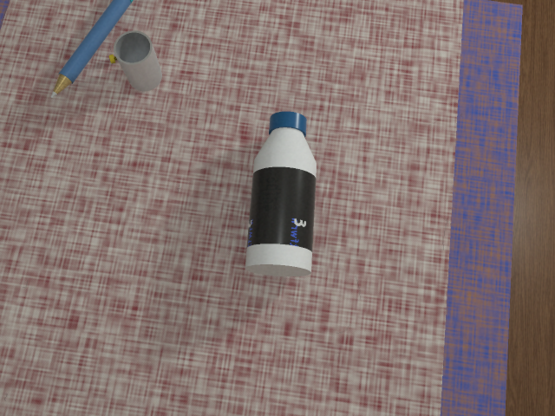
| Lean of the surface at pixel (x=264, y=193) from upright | 54° |
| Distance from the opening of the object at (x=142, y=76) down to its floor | 4 cm |
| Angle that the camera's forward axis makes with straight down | 16° |
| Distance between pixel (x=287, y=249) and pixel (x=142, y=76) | 19 cm |
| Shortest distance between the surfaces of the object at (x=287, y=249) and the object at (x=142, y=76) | 11 cm |
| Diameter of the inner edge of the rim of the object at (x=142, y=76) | 3 cm |
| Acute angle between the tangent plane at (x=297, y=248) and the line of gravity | 57° |
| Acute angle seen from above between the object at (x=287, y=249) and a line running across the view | 86° |
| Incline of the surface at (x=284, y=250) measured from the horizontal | 9° |
